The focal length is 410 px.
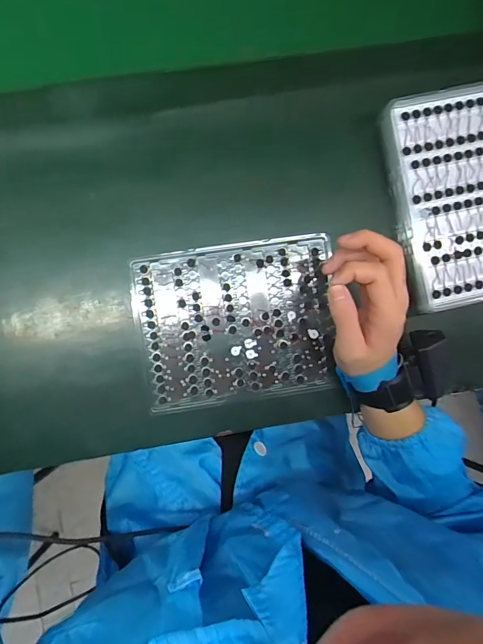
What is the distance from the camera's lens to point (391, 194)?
1.454 feet

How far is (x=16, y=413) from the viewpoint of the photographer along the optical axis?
470 millimetres

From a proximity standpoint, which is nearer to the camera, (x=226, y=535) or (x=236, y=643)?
(x=236, y=643)

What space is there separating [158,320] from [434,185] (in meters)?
0.323

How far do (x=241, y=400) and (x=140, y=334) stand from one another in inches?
5.13

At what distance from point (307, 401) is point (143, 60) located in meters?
0.433

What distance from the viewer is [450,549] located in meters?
0.323

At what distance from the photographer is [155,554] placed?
0.359m

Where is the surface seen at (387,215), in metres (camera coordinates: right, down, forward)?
(0.162, -0.119, 0.457)

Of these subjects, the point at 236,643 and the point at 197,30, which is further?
the point at 197,30

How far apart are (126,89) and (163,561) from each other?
453mm

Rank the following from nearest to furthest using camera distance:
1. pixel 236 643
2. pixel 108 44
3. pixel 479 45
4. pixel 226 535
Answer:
pixel 236 643 < pixel 226 535 < pixel 479 45 < pixel 108 44

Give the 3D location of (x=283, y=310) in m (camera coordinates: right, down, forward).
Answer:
(0.046, -0.013, 0.449)

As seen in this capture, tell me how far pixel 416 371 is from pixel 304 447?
217 mm

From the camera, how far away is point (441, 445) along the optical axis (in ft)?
1.368

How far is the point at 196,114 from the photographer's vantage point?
431mm

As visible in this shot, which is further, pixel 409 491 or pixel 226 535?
pixel 409 491

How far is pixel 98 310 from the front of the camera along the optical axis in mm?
438

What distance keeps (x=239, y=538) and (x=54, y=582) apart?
1119mm

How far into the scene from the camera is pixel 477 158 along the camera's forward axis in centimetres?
42.7

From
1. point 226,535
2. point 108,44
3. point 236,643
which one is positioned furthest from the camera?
point 108,44

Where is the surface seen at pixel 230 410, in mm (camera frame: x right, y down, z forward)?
(-12, 97, 449)

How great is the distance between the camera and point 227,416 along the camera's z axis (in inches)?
17.72
